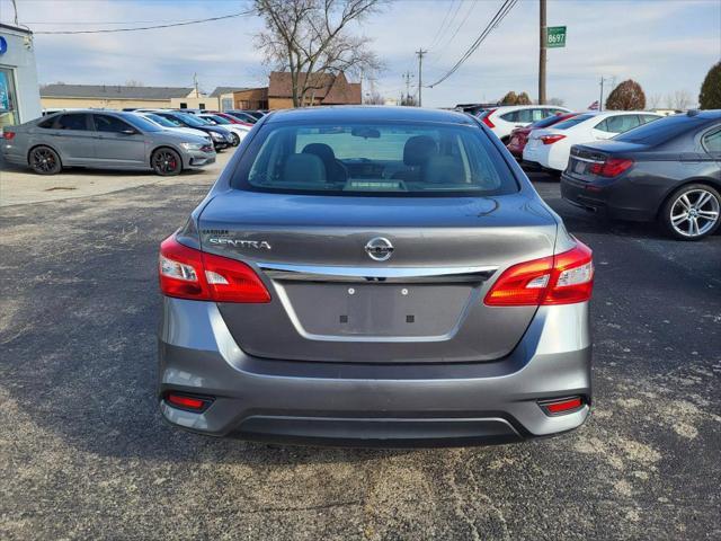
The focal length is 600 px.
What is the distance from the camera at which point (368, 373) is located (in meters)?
2.17

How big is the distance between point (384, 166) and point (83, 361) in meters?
2.32

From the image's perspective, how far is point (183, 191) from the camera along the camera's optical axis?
1193 cm

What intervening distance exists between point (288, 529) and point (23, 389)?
2044 millimetres

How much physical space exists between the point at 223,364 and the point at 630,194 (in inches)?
248

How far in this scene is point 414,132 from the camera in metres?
3.25

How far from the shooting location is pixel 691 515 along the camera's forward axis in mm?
2428

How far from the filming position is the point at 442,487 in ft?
8.63

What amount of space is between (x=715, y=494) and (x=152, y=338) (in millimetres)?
3425

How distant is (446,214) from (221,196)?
966 millimetres

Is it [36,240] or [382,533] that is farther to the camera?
[36,240]

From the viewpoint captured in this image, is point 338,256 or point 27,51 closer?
point 338,256

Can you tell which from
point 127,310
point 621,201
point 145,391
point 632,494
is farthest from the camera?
point 621,201

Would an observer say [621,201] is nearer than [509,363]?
No

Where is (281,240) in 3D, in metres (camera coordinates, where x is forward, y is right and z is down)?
(2.14, -0.28, -0.11)

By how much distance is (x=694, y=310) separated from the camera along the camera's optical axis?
4.87m

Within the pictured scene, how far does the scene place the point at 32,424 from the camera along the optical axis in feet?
10.2

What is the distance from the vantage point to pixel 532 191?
8.92 ft

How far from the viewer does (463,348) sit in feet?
7.27

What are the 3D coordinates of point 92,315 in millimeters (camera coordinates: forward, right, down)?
(4703, -2084, 347)

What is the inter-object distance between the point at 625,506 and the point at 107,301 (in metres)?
4.15

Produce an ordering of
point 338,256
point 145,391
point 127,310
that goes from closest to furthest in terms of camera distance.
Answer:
point 338,256
point 145,391
point 127,310

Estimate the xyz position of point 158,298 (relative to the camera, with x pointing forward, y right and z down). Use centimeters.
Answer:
(512, -171, 23)
